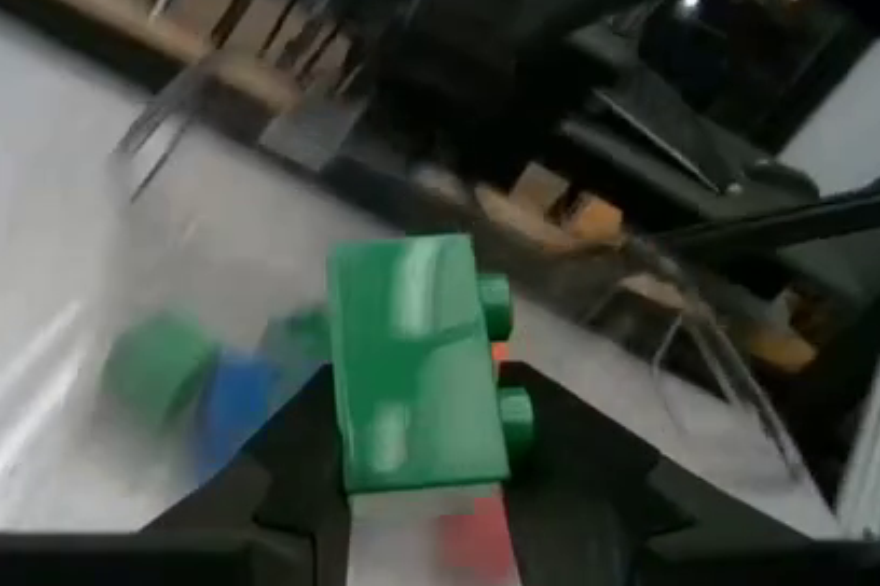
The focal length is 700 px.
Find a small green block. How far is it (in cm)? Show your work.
Location: (160, 358)
Edges: (128, 402), (193, 322)
Apparent span = √((193 - 128)² + (402 - 322)²) = 103 px
Real span ≈ 4.0 cm
Distance from the camera = focal length × real span / apparent span = 700 × 4.0 / 103 = 27.2 cm
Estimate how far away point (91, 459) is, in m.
0.24
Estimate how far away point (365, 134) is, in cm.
50.2
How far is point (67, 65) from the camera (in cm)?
46.3
